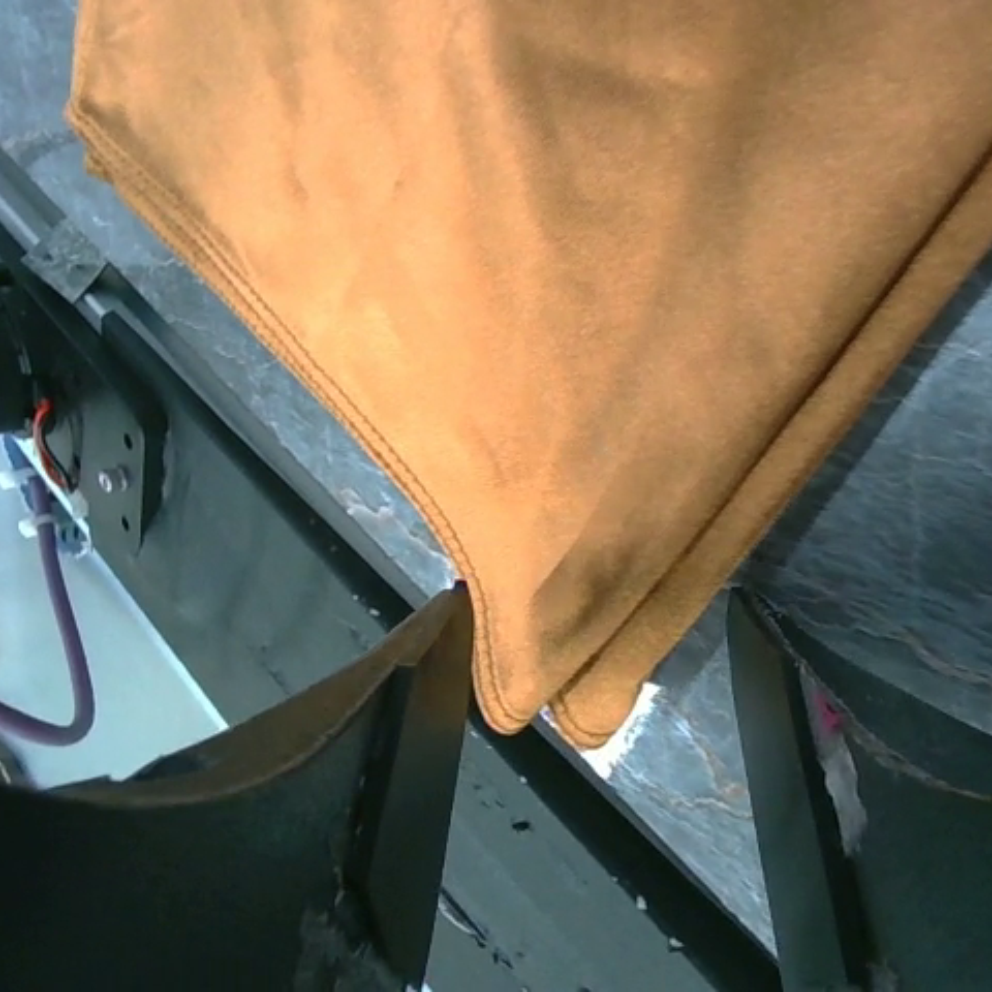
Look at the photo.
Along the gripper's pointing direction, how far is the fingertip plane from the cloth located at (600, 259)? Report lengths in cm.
about 4.9cm
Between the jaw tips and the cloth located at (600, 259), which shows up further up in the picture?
the cloth located at (600, 259)
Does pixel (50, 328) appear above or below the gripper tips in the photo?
above
